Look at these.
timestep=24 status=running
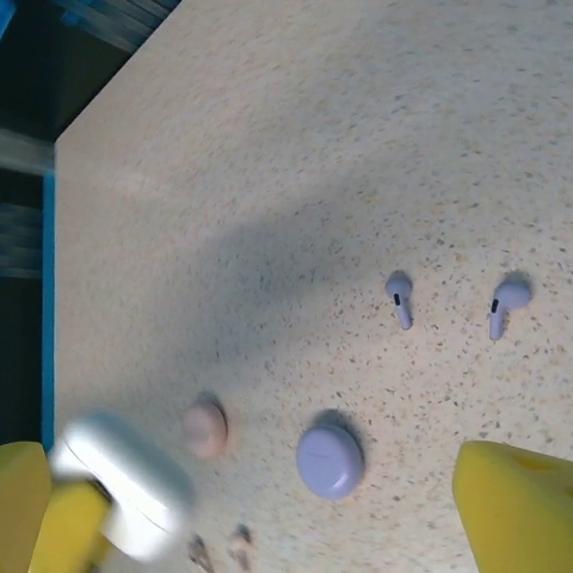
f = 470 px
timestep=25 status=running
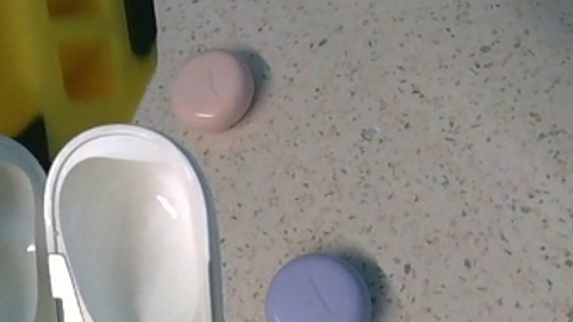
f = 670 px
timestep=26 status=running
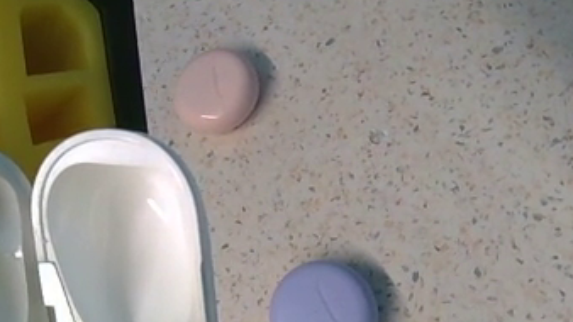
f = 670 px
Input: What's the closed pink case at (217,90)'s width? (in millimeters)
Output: About 49 millimetres
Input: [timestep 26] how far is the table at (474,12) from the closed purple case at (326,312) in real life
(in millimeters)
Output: About 169 millimetres
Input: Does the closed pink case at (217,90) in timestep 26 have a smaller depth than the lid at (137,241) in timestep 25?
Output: No
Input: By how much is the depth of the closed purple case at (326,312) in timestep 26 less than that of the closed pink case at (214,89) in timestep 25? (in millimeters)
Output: 76 millimetres
